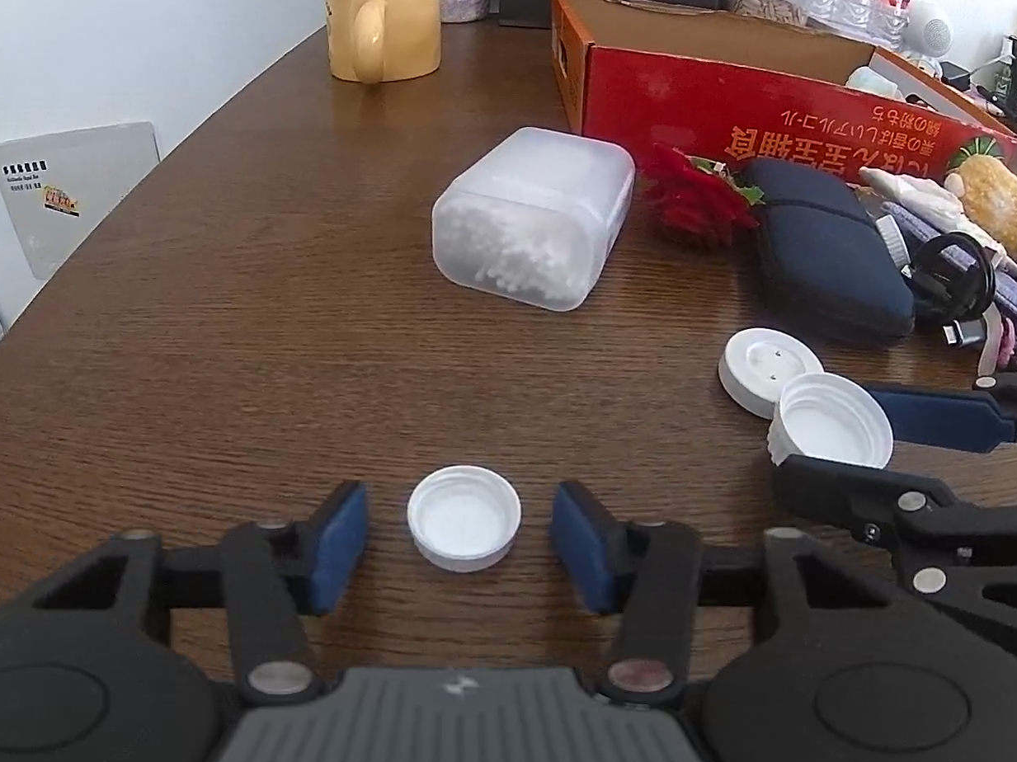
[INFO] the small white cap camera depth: 6.2 inches
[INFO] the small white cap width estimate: 1.2 inches
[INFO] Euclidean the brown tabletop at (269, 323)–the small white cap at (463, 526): 4.8 inches
